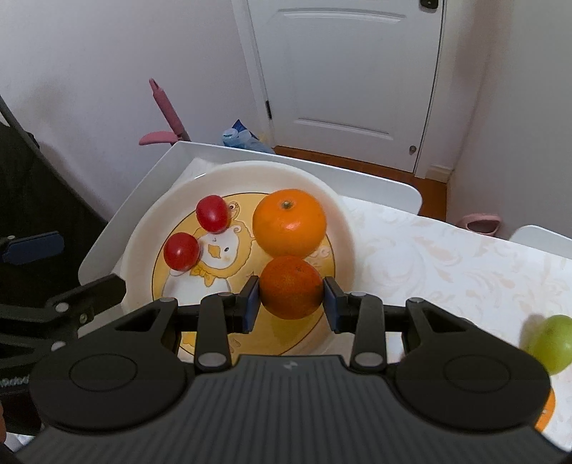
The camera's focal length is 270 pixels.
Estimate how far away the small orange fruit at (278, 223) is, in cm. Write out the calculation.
True span ≈ 5.6 cm
Edge pixels: (252, 223), (326, 223)
Span in pixels = 326 - 252 = 74 px
Distance from the camera = focal length × true span / span in pixels = 270 × 5.6 / 74 = 20.4 cm
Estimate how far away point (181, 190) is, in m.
0.244
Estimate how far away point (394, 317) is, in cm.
8.8
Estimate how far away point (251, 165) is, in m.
0.249
